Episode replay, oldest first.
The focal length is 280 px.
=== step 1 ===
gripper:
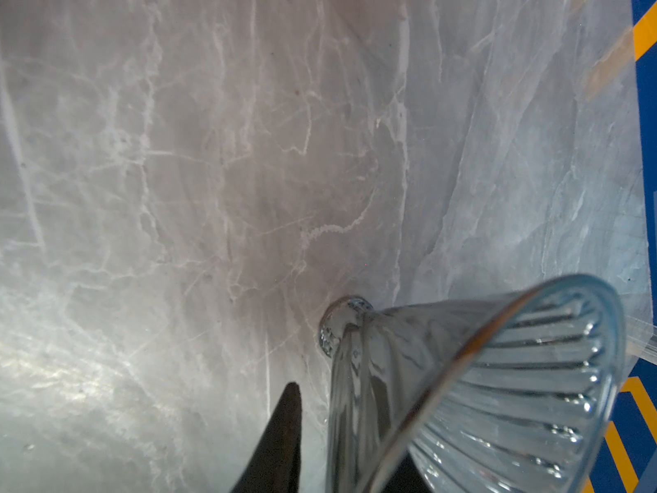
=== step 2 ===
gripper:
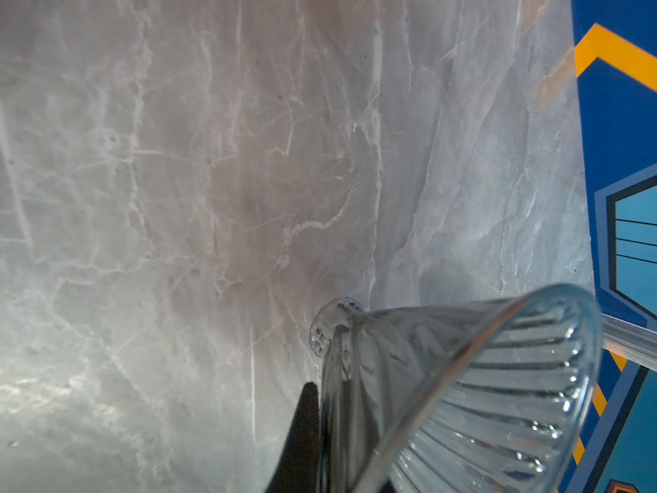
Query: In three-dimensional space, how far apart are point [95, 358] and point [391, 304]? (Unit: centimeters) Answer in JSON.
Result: {"estimate_cm": 15}
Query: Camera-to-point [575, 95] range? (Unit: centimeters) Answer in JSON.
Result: {"estimate_cm": 24}
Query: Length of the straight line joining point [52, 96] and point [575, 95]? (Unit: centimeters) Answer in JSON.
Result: {"estimate_cm": 35}
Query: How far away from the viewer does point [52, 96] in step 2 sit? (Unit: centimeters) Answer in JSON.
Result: {"estimate_cm": 8}
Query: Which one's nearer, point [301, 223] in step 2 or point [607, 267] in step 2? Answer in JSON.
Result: {"estimate": "point [301, 223] in step 2"}
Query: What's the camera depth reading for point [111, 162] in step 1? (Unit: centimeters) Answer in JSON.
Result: {"estimate_cm": 9}
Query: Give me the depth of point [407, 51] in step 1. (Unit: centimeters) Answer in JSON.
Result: {"estimate_cm": 12}
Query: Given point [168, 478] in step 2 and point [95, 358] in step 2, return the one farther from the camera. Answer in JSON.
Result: {"estimate": "point [168, 478] in step 2"}
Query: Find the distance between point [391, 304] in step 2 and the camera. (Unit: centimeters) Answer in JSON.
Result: {"estimate_cm": 18}
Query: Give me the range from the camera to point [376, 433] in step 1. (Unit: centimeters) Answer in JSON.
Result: {"estimate_cm": 8}
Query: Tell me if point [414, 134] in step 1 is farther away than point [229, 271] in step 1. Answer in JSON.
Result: {"estimate": true}
